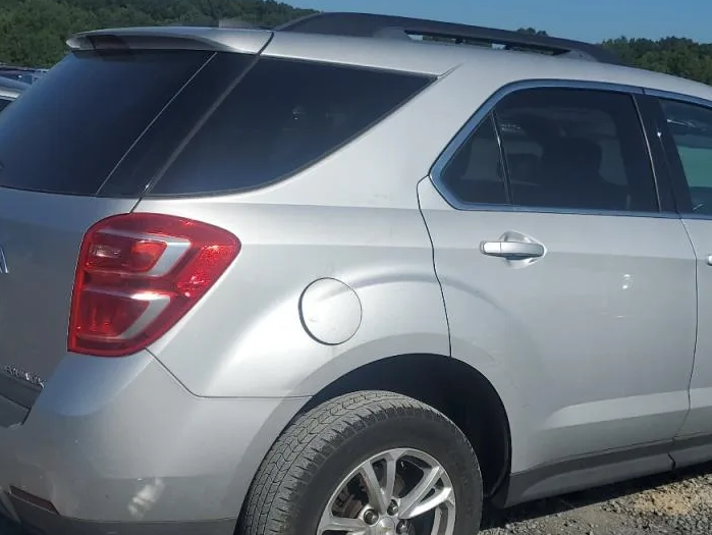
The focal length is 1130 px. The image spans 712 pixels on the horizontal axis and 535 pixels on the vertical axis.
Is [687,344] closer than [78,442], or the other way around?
[78,442]

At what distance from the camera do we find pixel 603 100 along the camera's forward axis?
422cm

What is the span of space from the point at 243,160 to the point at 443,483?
1177mm

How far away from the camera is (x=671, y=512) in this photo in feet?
15.6

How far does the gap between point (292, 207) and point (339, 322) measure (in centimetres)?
36

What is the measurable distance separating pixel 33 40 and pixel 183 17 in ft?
115

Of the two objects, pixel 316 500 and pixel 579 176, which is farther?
pixel 579 176

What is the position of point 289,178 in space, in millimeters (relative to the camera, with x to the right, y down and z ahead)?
(-190, -255, 3326)

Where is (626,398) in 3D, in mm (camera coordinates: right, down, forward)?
(978, 473, 4026)

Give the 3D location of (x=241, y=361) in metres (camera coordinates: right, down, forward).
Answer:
(-0.31, 0.26, 3.11)

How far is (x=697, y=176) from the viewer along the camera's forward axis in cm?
442

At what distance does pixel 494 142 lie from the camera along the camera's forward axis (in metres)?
3.80

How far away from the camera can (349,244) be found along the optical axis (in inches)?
130

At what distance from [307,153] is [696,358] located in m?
1.77

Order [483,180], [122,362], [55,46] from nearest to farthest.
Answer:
[122,362] → [483,180] → [55,46]

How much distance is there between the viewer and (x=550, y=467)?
390 cm

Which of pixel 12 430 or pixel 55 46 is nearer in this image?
pixel 12 430

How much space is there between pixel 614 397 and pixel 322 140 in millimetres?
1430

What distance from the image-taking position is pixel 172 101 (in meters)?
3.38

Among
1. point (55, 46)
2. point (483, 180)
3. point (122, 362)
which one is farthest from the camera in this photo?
point (55, 46)

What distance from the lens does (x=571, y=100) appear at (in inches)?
162

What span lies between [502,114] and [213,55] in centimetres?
101

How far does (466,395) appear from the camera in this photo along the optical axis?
12.3ft
